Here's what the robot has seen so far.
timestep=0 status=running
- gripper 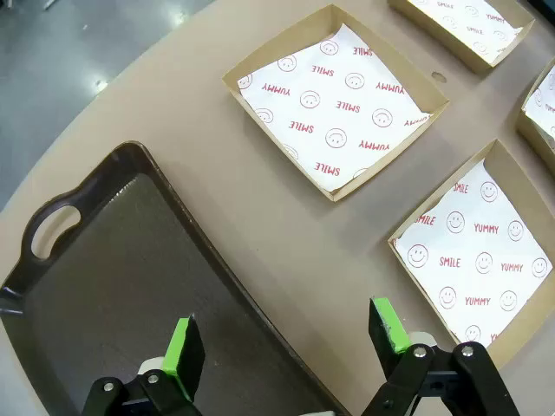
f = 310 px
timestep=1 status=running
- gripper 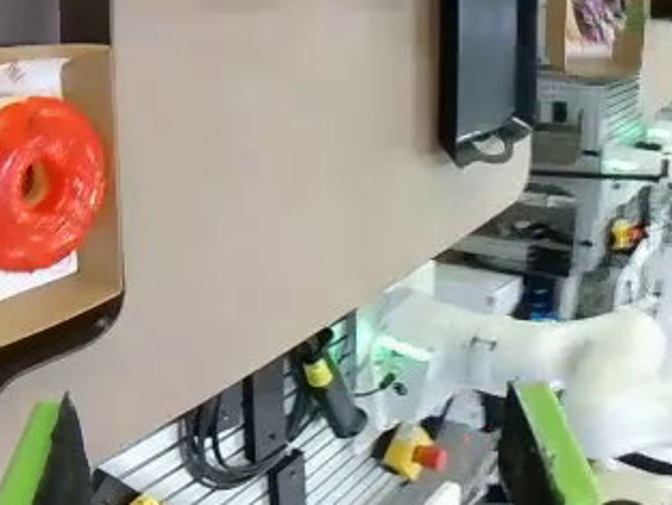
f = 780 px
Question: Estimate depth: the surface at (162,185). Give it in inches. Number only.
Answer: 20

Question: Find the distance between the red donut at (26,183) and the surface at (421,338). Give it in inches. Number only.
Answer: 31

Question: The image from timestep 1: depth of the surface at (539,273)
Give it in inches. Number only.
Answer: 100

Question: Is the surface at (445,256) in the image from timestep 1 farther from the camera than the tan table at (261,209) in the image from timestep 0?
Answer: yep

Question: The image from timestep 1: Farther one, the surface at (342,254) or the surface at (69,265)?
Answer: surface at (342,254)

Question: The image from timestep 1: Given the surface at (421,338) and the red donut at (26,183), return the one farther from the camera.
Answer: surface at (421,338)

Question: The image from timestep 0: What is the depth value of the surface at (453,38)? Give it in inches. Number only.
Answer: 9

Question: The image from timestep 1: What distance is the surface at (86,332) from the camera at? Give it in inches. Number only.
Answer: 17

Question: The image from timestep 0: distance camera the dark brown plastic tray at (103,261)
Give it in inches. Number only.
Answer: 10

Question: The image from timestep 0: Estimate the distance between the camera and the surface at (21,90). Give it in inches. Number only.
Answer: 42

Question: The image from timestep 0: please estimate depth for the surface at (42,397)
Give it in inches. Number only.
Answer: 9

